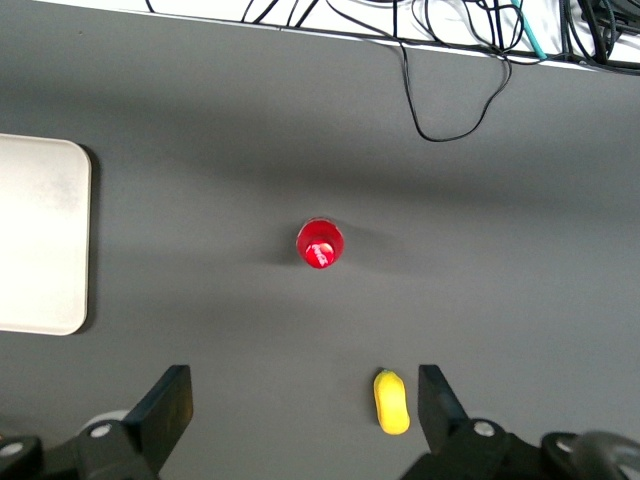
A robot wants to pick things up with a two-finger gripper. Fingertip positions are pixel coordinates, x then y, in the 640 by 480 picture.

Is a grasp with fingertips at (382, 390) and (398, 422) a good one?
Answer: No

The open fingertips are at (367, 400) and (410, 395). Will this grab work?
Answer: Yes

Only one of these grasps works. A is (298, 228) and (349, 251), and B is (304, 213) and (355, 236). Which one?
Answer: A

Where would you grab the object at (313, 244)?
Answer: [[294, 263], [340, 228]]

